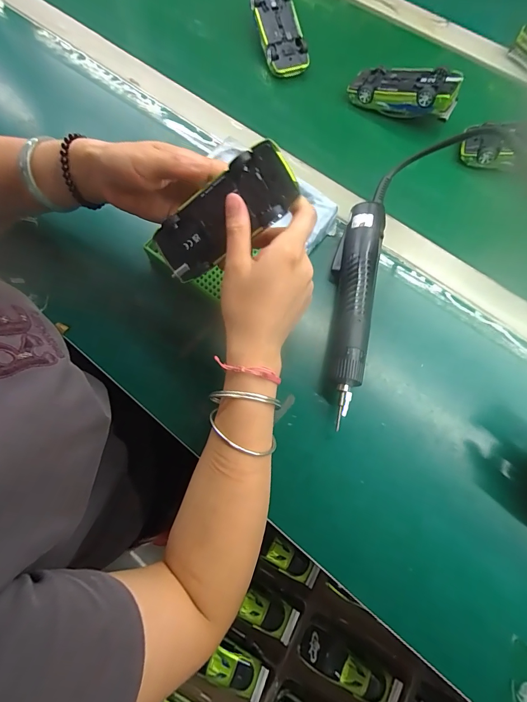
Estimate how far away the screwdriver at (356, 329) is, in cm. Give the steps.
Edge pixels: (367, 201), (336, 429)
True span parallel to the image plane ≈ 23.4 cm
Span in the image = sqrt((367 - 336)^2 + (429 - 201)^2) = 230 px
Focal length ≈ 350 px
Depth = focal length * true span / span in the image = 350 * 23.4 / 230 = 35.6 cm
